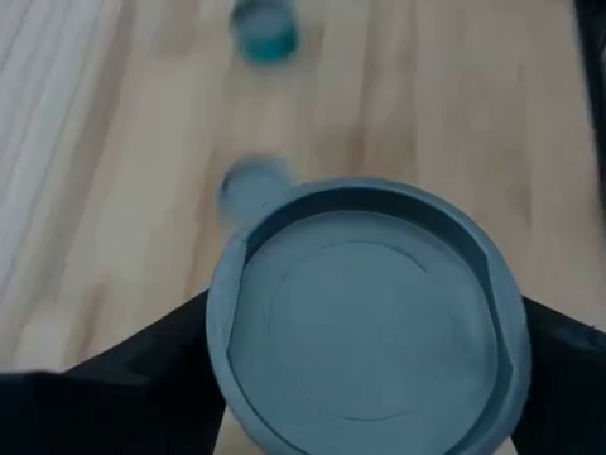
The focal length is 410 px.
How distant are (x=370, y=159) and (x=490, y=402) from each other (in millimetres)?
296

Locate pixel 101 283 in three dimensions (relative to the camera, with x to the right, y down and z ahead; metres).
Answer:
(-0.170, 0.048, 0.354)

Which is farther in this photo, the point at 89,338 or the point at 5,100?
the point at 5,100

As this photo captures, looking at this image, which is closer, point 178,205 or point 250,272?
point 250,272

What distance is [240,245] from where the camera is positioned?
0.301 feet

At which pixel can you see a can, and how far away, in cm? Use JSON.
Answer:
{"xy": [366, 334], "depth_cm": 9.0}

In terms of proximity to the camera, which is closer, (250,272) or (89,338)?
(250,272)

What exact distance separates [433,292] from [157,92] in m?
0.400

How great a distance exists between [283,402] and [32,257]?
0.374 meters

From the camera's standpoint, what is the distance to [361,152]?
363 mm

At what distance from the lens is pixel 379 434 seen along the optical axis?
8.0cm

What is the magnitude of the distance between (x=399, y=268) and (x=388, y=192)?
0.71 inches

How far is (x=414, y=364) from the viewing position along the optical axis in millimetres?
86

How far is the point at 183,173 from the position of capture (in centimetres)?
38.1

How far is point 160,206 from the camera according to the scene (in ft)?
1.221

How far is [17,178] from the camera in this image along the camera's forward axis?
0.405 metres

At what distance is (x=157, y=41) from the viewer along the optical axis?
44.4 centimetres

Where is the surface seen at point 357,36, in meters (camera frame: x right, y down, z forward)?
(0.056, -0.193, 0.411)
